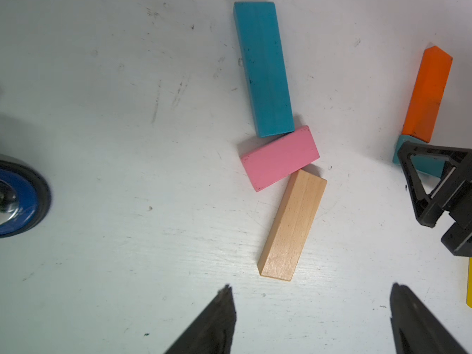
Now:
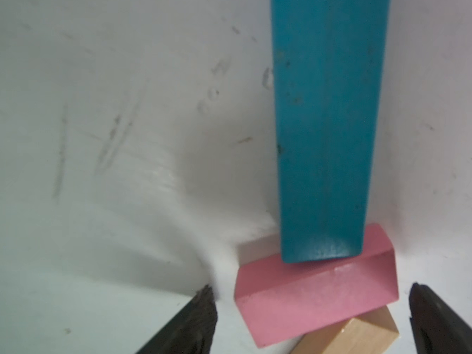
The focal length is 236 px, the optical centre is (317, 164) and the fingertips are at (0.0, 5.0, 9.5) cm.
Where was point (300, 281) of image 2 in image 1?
[270, 146]
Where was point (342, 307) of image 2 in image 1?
[294, 162]
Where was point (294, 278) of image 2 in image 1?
[267, 145]
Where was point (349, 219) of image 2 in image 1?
[285, 112]
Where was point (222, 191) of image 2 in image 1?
[226, 114]
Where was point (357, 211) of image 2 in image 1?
[287, 107]
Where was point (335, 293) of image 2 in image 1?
[288, 153]
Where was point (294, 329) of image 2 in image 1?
[272, 178]
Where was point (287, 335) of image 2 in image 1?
[270, 182]
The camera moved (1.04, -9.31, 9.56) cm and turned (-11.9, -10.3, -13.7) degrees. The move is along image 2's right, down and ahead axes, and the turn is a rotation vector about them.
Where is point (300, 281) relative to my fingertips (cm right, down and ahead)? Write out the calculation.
Same point in image 1: (270, 146)
Lens distortion: small
Without the rotation = (270, 146) rotated by (11.9, 10.3, 13.7) degrees = (323, 90)
Parallax in y = 90 - 281 = -191 px
Pixels from centre = 90 - 164 = -74 px
Depth = (focal length × move down - pixels from centre × move ahead) / parallax = (236 × (-9.31) - (-74) × 9.56) / (-191) = (-2197.16 - (-707.44)) / (-191) = -1489.72 / (-191) = 7.8 cm
Right of the camera ≈ -0.6 cm
Down from the camera ≈ 3.6 cm
Offset = (right, down, depth) - fingertips = (-0.6, 3.6, 7.8) - (0.0, 5.0, 9.5) = (-0.6, -1.4, -1.7) cm
If I closed now, would that point be between the fingertips? no
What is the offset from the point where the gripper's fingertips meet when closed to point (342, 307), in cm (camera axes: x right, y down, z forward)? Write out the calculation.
Same point in image 1: (294, 162)
Lens distortion: small
Without the rotation = (294, 162) rotated by (11.9, 10.3, 13.7) degrees = (343, 112)
Parallax in y = 112 - 307 = -195 px
Pixels from centre = 112 - 164 = -52 px
Depth = (focal length × move down - pixels from centre × move ahead) / parallax = (236 × (-9.31) - (-52) × 9.56) / (-195) = (-2197.16 - (-497.12)) / (-195) = -1700.04 / (-195) = 8.7 cm
Right of the camera ≈ 0.9 cm
Down from the camera ≈ 5.0 cm
Offset = (right, down, depth) - fingertips = (0.9, 5.0, 8.7) - (0.0, 5.0, 9.5) = (0.9, 0.0, -0.8) cm
If I closed now, would that point be between the fingertips? yes
